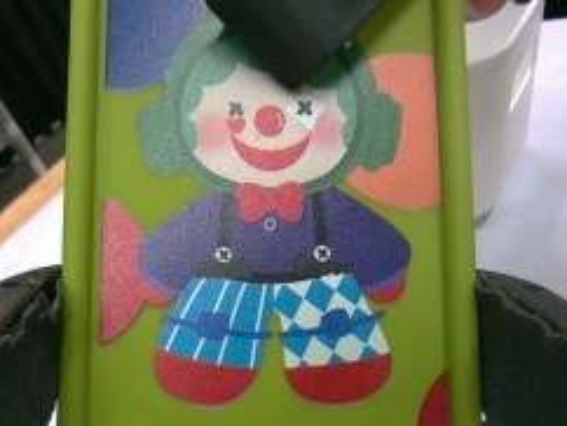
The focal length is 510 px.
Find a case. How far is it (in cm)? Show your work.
Position in the image: (268, 361)
Edges: (64, 258), (472, 258)
Size in pixels = 472 − 64 = 408 px
Actual size ≈ 6.9 cm
Distance = focal length × actual size ÷ size in pixels = 510 × 6.9 ÷ 408 = 8.6 cm
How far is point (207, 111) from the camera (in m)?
0.093
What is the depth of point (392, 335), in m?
0.086
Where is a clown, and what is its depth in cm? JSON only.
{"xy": [275, 249], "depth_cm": 8.9}
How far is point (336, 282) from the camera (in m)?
0.088
